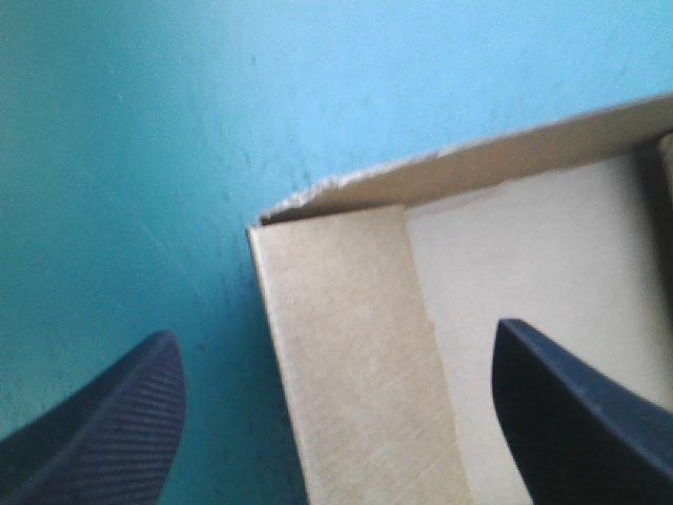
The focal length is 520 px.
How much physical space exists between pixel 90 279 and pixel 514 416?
21.3cm

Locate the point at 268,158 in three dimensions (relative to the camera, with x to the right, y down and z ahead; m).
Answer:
(-0.032, -0.035, 0.265)

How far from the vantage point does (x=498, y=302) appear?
26.3cm

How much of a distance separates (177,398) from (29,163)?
7.62 inches

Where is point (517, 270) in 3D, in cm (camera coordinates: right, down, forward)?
(9.4, 2.3, 26.5)

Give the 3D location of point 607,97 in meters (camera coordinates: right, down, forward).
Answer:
(0.147, -0.069, 0.281)

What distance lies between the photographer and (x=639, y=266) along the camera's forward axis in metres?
0.27

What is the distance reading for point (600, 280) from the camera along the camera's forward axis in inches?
10.49

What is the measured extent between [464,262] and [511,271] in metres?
0.03

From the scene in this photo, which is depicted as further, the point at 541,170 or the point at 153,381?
the point at 541,170

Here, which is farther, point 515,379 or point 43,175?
point 43,175

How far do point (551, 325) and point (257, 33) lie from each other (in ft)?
0.69

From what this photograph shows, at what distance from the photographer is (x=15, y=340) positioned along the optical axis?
25.0 centimetres

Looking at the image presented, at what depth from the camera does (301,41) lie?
10.59 inches

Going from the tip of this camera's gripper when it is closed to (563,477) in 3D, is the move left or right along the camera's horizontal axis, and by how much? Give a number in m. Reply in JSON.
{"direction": "right", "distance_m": 0.037}

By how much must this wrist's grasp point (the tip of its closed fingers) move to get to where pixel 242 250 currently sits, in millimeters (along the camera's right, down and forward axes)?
(-47, -19, 141)

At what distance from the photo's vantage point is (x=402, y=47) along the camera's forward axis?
27.3 centimetres

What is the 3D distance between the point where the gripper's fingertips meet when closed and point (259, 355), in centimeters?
14.8

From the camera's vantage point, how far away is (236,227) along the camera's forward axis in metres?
0.26

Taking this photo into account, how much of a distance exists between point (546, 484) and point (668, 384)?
0.22 m

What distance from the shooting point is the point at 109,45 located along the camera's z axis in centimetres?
25.9

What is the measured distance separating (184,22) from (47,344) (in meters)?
0.17

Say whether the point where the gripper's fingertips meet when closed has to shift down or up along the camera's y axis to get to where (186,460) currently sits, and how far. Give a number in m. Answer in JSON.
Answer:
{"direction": "down", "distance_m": 0.081}

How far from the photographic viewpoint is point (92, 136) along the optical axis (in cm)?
25.8
